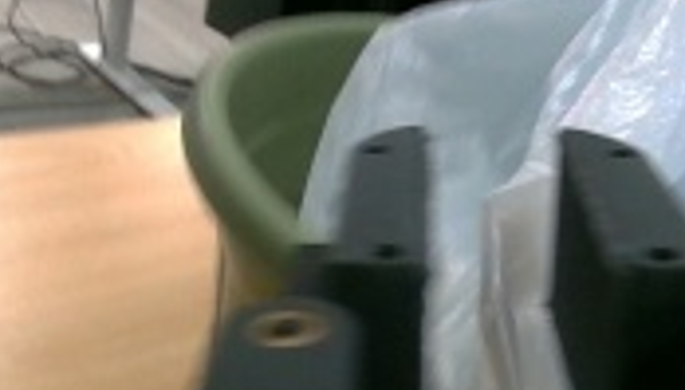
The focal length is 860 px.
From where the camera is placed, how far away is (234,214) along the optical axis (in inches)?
6.59

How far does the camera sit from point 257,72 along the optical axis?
245mm

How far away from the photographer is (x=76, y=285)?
18.06 inches

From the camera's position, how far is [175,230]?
52.7cm

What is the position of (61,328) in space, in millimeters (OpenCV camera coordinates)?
(-134, 65, 427)

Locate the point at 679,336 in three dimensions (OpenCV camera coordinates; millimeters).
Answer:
(32, 14, 78)

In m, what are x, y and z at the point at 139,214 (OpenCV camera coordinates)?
(-0.120, 0.013, 0.534)

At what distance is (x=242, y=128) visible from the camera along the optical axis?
23.6 cm

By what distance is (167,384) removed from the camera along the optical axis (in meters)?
0.407

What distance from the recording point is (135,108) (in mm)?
2113

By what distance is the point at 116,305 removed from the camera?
452mm

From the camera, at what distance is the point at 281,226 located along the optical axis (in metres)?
0.160
